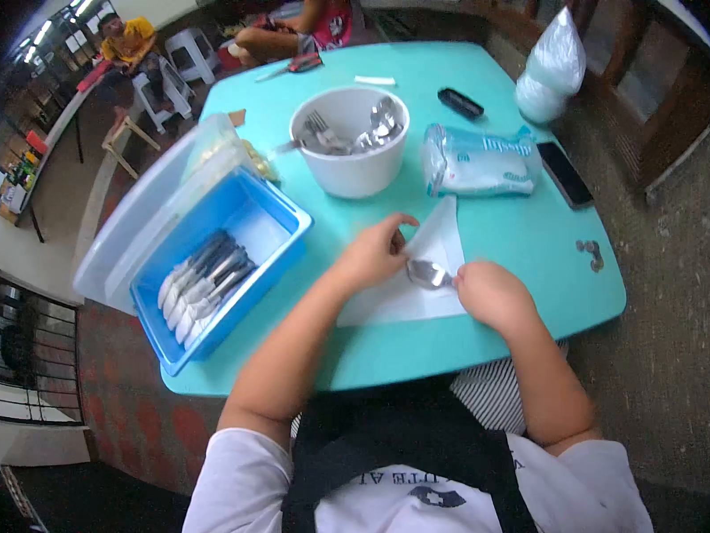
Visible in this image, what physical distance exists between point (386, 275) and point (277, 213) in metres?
0.23

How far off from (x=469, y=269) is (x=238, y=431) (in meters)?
0.33

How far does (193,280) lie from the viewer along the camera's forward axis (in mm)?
410

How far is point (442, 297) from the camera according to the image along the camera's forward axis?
367mm

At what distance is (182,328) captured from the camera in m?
0.34

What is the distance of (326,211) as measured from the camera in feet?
1.52

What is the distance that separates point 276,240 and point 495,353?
39.1 centimetres

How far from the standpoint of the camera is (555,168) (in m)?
0.42

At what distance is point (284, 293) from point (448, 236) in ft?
0.91

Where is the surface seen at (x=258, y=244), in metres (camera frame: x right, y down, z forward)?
(-0.166, -0.039, 0.447)

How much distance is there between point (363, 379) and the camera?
34.6 cm

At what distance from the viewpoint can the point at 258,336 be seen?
0.42 metres

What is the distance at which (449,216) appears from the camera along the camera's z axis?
1.354 ft

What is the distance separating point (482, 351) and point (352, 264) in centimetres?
22.3

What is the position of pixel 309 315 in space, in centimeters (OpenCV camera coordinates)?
(-5.2, 5.5, 30.6)

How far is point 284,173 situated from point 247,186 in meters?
0.09

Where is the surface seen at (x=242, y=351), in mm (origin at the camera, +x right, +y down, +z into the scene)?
(-186, 138, 406)

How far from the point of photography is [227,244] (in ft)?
1.44
